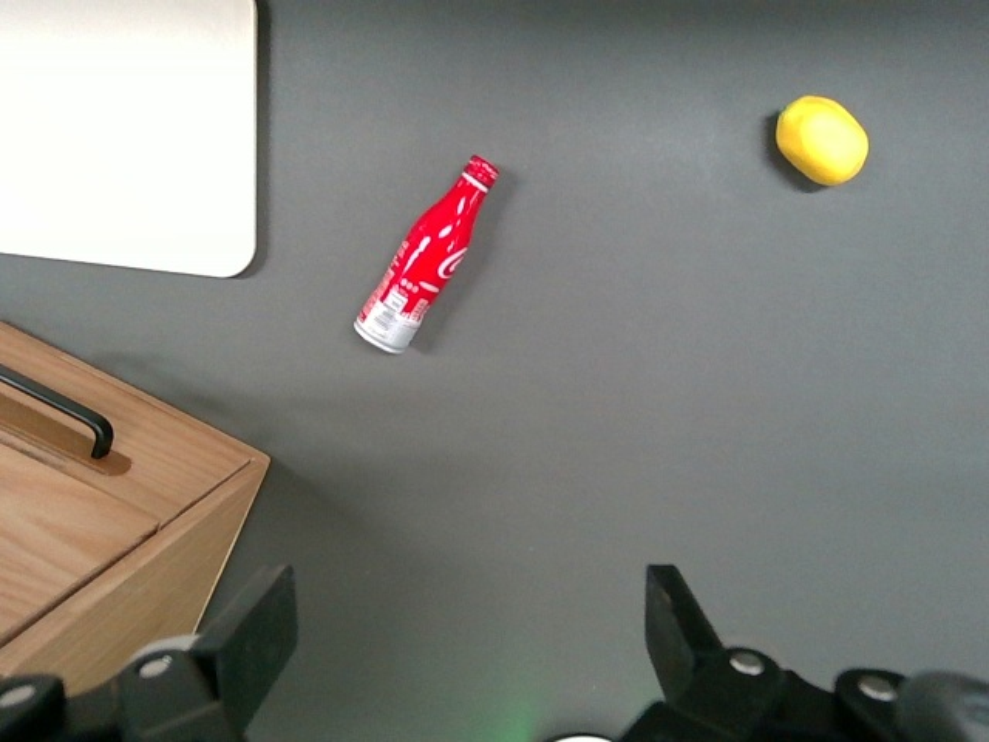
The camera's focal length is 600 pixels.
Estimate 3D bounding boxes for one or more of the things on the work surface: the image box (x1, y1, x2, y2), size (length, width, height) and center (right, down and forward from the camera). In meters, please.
1. yellow lemon: [776, 96, 868, 186], [0.075, 0.053, 0.049], [0.267, -0.191, 0.493] m

